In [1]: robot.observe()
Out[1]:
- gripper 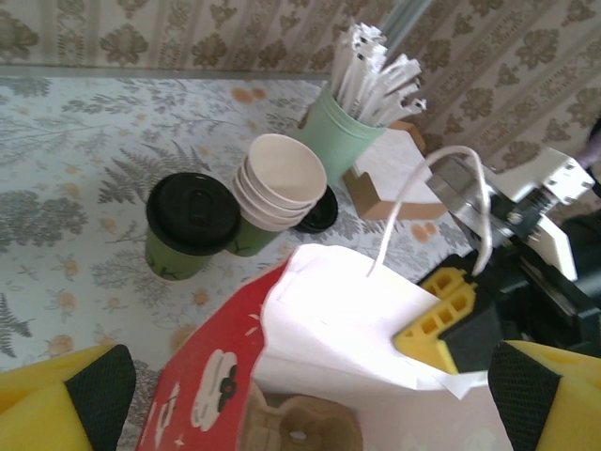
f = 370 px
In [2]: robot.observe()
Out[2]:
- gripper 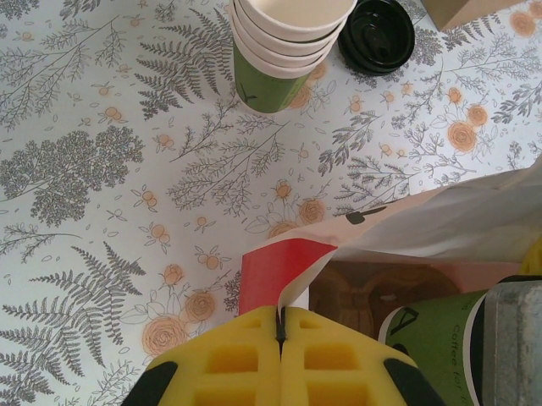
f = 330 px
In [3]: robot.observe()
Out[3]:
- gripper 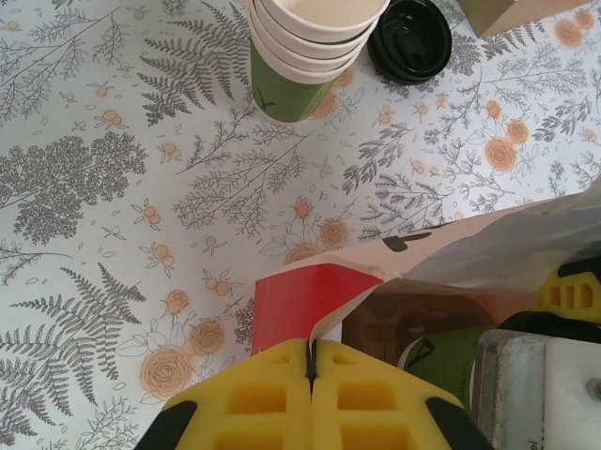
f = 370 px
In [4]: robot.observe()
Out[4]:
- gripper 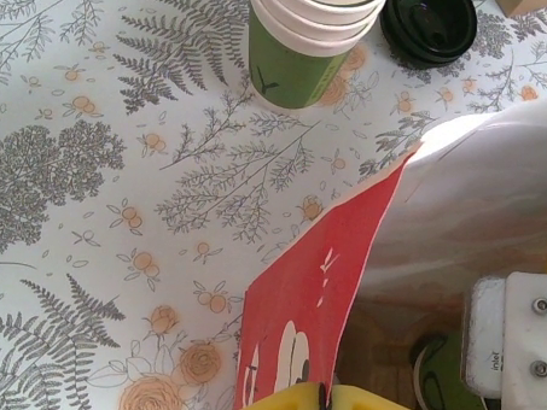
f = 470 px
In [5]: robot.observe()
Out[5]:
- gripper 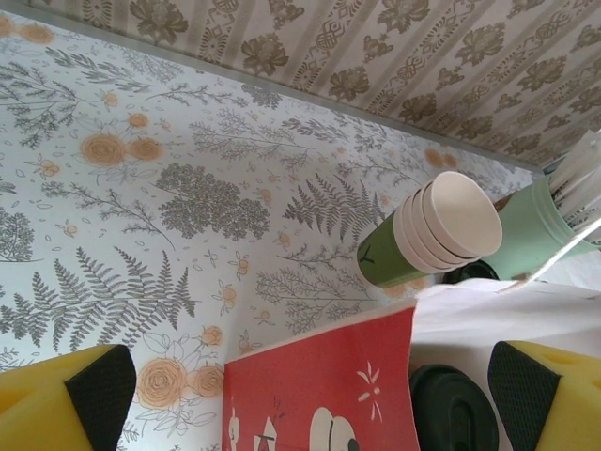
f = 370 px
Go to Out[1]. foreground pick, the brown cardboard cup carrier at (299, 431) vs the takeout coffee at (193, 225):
The takeout coffee
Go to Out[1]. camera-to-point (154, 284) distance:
0.403 metres
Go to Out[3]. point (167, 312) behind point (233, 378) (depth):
0.236 metres
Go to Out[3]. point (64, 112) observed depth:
0.321 metres
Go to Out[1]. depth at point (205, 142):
0.547 metres
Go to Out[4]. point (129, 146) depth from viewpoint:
0.371 metres
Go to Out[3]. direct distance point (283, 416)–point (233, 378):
0.015 metres
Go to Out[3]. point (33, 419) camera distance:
0.274 metres
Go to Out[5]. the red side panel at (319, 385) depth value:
0.170 metres
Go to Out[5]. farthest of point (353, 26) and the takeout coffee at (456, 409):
Point (353, 26)
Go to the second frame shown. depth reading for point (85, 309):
0.297 metres
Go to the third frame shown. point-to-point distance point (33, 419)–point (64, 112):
0.251 metres
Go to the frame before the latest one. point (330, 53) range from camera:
0.310 metres
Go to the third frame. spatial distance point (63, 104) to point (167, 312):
0.207 metres
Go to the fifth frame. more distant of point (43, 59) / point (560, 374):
Point (43, 59)
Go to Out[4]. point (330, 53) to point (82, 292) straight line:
0.231 metres
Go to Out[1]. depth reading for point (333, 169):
0.564 metres
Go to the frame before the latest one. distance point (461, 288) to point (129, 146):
0.261 metres
